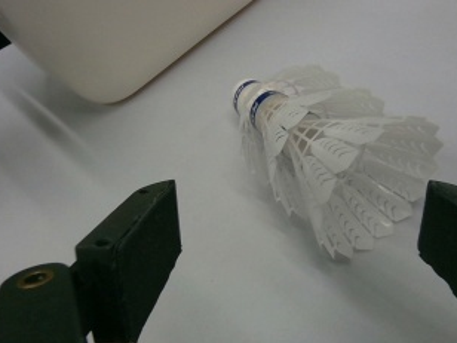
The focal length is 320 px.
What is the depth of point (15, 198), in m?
0.23
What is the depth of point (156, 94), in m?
0.26
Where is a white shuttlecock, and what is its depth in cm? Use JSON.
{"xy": [340, 156], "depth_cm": 11.2}
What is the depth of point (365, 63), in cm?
22.3
